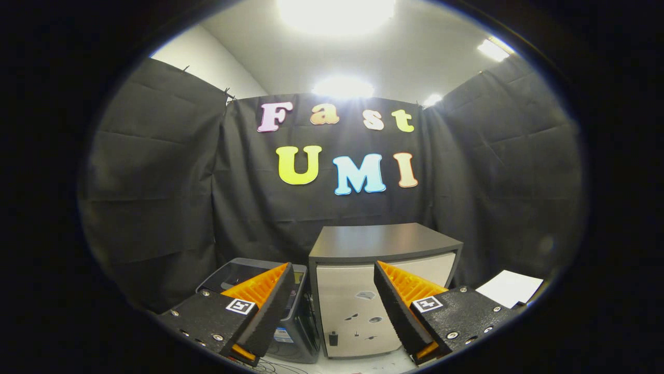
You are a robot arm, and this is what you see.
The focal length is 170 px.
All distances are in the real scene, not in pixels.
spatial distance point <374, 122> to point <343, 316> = 1405 mm
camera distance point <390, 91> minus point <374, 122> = 1153 mm
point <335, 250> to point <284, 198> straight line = 803 mm
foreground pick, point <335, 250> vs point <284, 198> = point <335, 250>
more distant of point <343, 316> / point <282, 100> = point <282, 100>
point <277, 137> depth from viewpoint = 1150 mm
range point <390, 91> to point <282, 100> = 2225 mm
